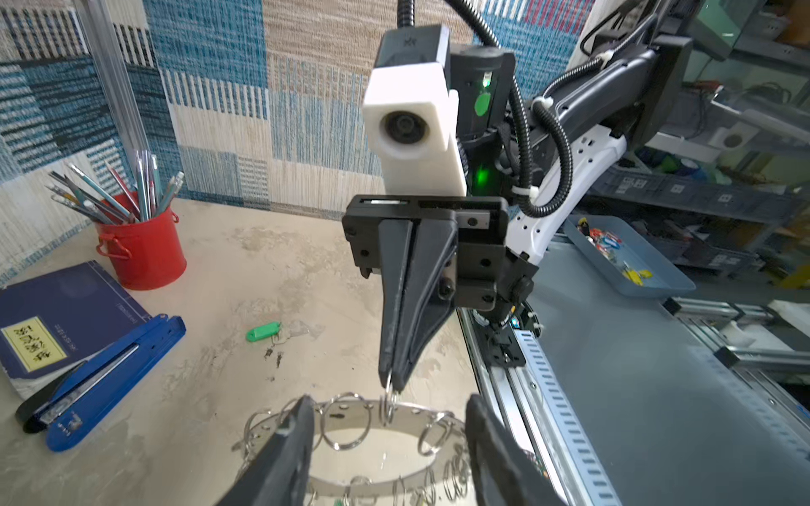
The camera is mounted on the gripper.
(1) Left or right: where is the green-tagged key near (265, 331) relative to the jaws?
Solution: left
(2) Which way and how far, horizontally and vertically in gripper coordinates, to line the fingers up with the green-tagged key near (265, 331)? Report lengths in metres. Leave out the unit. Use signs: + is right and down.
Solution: -0.180, 0.212
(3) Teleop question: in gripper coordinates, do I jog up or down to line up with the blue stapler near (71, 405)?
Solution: down
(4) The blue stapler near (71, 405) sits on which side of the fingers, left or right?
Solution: left
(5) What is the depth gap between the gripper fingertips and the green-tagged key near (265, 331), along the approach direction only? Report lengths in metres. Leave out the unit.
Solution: 0.267
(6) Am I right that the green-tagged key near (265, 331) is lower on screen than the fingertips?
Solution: no
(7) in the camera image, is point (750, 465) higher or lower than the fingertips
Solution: lower
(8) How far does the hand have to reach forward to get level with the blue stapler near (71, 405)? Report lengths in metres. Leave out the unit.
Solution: 0.133
